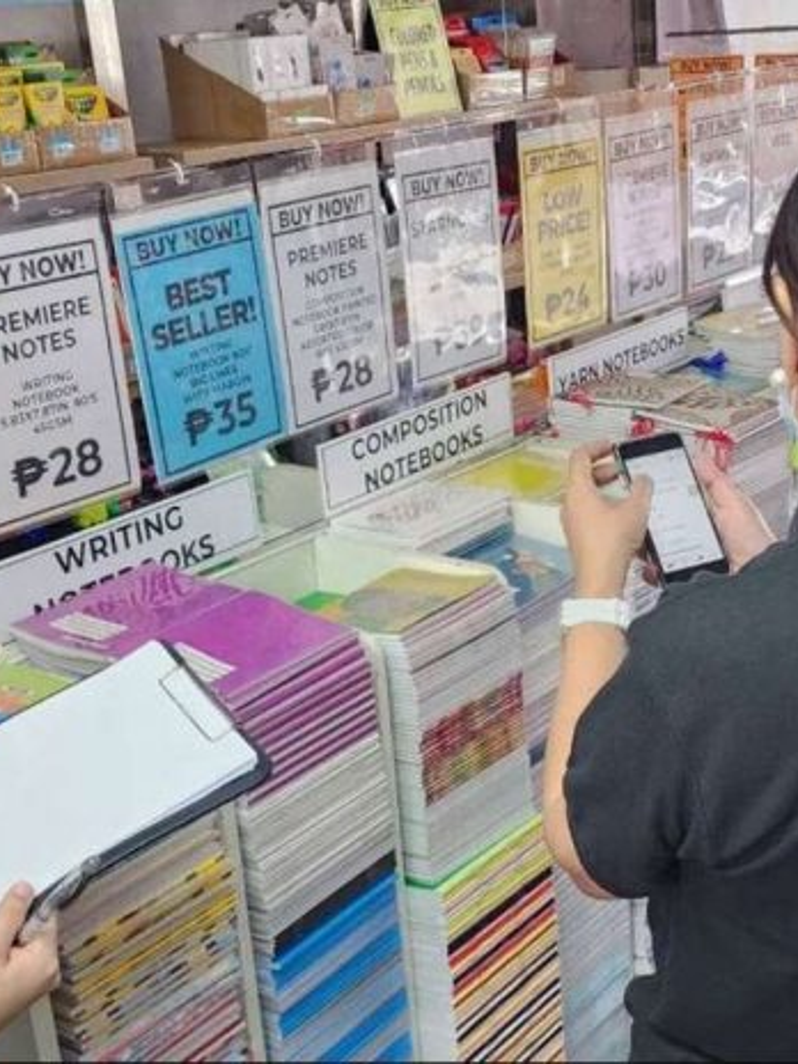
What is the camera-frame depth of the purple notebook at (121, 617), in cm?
169.3
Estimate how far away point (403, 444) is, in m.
2.199
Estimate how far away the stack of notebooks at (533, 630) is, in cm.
211.1
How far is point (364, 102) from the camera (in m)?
3.010
